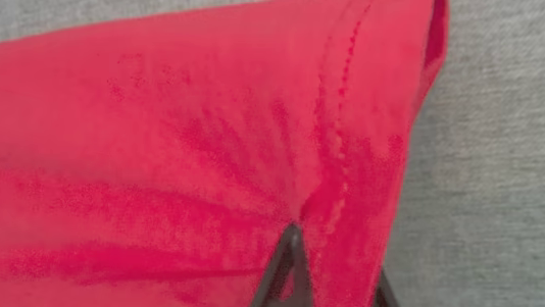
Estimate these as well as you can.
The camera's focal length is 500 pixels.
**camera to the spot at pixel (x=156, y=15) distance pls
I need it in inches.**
5.4

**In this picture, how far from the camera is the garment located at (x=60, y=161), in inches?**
5.7

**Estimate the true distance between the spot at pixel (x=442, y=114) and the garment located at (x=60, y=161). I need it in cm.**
10.4

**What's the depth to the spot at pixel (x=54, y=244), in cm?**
15.2

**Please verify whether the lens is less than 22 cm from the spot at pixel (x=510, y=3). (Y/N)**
Y

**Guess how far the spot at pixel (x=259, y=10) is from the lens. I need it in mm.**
119

